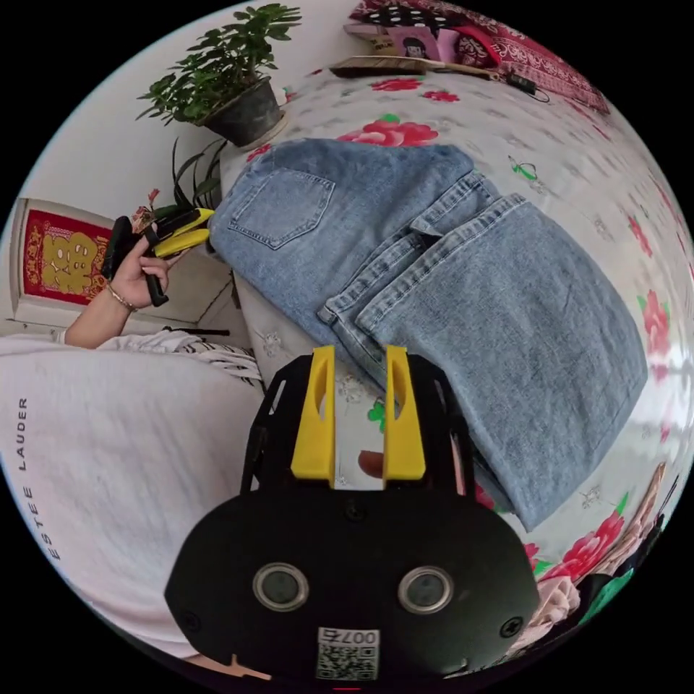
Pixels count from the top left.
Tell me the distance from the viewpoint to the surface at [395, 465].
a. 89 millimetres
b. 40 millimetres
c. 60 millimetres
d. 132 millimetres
c

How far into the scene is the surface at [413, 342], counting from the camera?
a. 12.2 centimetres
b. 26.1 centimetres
b

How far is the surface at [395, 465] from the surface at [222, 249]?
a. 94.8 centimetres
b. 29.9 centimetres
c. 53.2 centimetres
c

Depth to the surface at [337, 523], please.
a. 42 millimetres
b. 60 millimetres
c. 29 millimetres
a

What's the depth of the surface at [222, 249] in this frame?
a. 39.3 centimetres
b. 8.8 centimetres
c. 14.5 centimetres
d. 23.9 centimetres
a

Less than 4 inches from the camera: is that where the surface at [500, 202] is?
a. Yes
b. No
b

